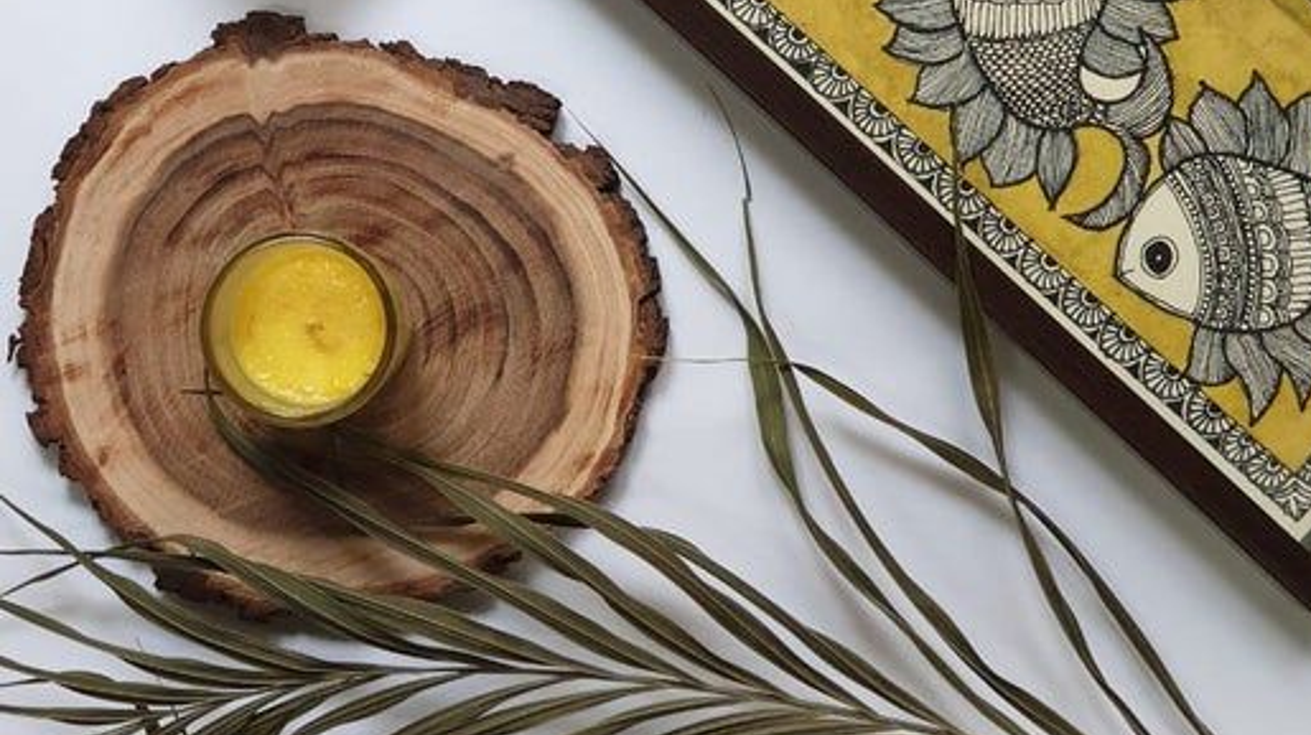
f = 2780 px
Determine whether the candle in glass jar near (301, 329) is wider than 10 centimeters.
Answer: nope
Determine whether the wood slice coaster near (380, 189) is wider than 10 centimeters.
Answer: yep
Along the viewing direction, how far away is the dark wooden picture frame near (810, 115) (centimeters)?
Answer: 75.5
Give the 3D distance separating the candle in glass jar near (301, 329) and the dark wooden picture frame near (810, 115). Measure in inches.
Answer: 5.8
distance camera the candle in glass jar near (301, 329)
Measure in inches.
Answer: 28.9
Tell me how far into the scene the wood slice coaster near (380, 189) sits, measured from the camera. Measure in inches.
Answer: 29.9
